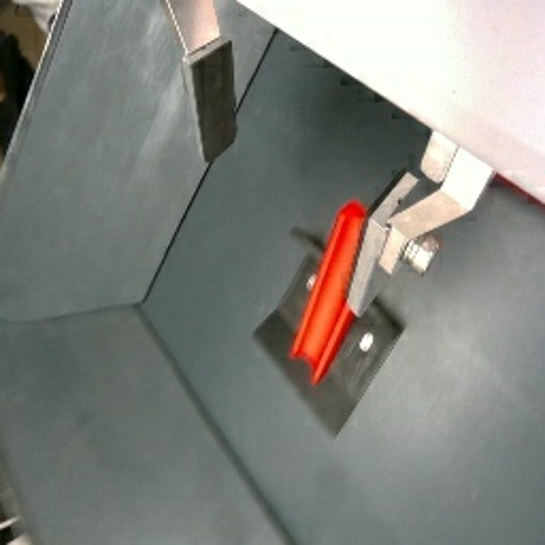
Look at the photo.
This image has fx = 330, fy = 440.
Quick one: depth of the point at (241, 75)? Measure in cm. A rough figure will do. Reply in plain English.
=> Relative to the camera, the point at (241, 75) sits at a depth of 42 cm.
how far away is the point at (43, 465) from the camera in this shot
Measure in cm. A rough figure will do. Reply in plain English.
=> The z-distance from the camera to the point at (43, 465) is 39 cm.
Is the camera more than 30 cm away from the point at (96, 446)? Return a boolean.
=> true
